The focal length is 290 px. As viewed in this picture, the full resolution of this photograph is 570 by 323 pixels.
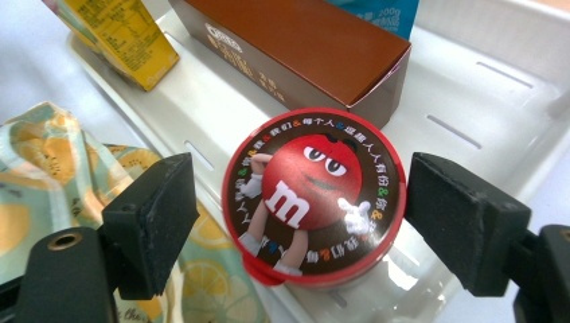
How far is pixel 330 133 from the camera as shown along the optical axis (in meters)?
0.11

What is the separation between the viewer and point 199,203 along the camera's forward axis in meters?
0.17

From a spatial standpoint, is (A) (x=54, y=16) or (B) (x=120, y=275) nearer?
(B) (x=120, y=275)

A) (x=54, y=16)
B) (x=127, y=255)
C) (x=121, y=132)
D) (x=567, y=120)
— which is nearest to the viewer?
(x=127, y=255)

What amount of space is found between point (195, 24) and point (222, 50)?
0.03 metres

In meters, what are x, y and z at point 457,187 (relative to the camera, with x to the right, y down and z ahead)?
(0.044, 0.007, 0.073)

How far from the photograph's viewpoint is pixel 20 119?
0.635ft

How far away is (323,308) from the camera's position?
0.15 m

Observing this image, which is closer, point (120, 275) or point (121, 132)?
point (120, 275)

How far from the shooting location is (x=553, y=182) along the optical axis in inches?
6.14

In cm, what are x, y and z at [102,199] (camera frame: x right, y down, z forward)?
(-10.2, 2.2, 16.3)

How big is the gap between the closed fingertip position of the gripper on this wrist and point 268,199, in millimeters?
18

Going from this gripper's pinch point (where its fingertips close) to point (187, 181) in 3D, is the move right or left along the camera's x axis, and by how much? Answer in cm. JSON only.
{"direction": "left", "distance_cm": 3.9}

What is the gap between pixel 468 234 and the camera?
0.07 metres

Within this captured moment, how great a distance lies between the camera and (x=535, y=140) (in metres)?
0.16

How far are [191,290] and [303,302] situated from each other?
59 mm

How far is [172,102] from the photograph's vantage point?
232mm

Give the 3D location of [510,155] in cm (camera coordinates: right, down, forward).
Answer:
(12.8, -0.3, 16.4)

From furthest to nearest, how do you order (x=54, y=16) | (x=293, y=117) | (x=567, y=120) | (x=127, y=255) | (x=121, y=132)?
(x=54, y=16)
(x=121, y=132)
(x=567, y=120)
(x=293, y=117)
(x=127, y=255)

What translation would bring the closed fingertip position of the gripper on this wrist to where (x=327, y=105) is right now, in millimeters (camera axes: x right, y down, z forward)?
(13, -35, 36)

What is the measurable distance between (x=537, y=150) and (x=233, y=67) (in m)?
0.20

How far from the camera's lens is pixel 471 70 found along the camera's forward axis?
19.3 centimetres

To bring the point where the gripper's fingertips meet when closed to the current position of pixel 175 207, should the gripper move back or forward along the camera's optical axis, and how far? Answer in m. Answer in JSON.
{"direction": "back", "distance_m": 0.030}

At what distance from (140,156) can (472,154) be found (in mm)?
207

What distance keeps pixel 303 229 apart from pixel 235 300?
0.257 feet

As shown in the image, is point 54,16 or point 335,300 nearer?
point 335,300

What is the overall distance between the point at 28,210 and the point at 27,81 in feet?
0.83
